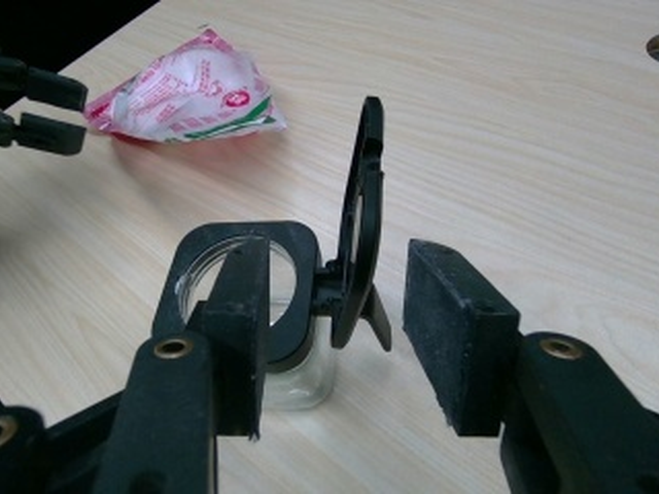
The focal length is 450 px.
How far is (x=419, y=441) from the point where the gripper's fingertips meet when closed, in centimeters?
15.8

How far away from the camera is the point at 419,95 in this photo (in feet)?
1.26

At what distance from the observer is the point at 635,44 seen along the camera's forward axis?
0.38 m

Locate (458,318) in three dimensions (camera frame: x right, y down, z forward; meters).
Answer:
(0.022, 0.012, 0.079)

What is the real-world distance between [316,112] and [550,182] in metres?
0.19

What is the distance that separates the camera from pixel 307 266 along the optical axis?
20.4 centimetres

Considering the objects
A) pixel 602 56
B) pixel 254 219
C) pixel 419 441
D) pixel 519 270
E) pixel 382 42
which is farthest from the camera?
pixel 382 42

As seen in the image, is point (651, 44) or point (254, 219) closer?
point (254, 219)

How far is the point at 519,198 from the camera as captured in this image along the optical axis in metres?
0.31

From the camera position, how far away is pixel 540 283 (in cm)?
27.3

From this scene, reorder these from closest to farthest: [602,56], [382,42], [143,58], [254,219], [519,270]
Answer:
[519,270] → [254,219] → [602,56] → [382,42] → [143,58]

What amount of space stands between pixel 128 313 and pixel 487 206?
0.842 feet

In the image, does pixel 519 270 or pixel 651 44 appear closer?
pixel 519 270

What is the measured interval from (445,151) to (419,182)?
1.41 inches

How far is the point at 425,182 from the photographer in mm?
329

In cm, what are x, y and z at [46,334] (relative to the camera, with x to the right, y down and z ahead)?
(-20.0, 6.2, 30.1)

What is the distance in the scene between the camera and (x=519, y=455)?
0.07m

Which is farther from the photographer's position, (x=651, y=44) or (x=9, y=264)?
(x=651, y=44)

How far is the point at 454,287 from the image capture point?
84 millimetres

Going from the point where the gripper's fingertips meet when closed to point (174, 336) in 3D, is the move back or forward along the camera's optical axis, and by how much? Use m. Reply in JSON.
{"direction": "back", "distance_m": 0.041}

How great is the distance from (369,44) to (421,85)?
8.3 cm

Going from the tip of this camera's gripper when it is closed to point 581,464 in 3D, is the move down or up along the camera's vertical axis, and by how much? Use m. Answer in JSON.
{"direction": "down", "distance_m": 0.016}

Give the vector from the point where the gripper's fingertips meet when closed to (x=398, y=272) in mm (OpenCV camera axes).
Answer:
(42, 8, 178)

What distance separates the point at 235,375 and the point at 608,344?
0.791ft

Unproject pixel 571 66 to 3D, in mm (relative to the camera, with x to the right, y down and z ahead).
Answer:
(195, -146, 375)

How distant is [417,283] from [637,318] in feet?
0.71

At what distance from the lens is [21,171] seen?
0.41 metres
